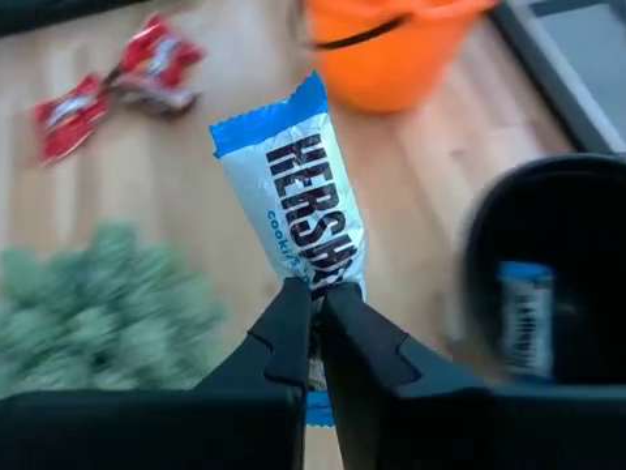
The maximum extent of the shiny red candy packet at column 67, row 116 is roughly 0.073m.
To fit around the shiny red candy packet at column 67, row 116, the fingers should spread 0.046m.
